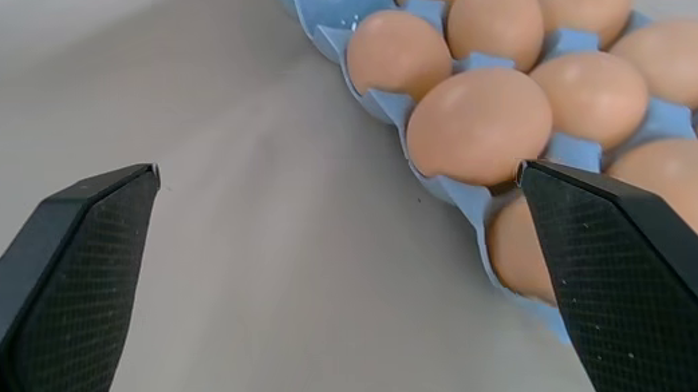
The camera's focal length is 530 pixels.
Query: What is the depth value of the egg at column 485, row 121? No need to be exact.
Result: The depth is 18 cm.
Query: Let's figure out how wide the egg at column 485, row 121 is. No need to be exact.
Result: Around 5 cm across.
